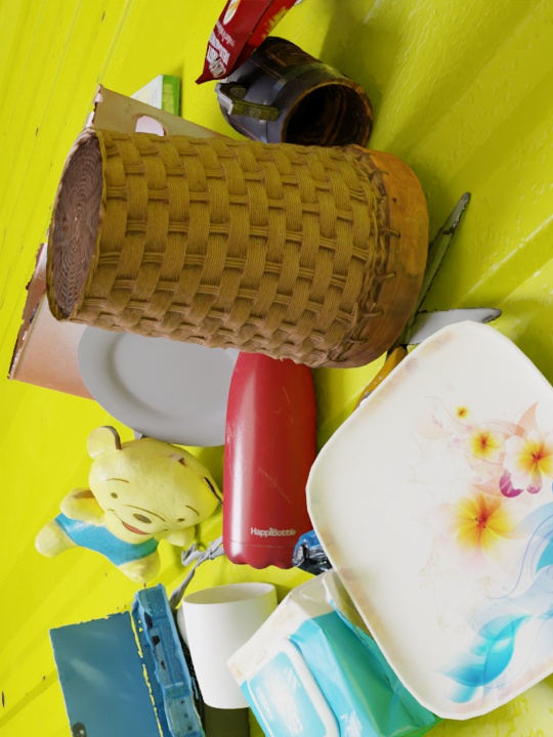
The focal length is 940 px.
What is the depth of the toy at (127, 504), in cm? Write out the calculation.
Edges: (179, 446), (116, 568)
Physical size ~ 13.9 cm
Size in the image = sqrt((179 - 116)**2 + (568 - 446)**2) = 137 px
Distance = focal length * physical size / size in the image = 940 * 13.9 / 137 = 95.4 cm
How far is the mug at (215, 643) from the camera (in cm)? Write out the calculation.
Edges: (229, 583), (229, 709)
Physical size ~ 10.9 cm
Size in the image = 709 - 583 = 126 px
Distance = focal length * physical size / size in the image = 940 * 10.9 / 126 = 81.3 cm
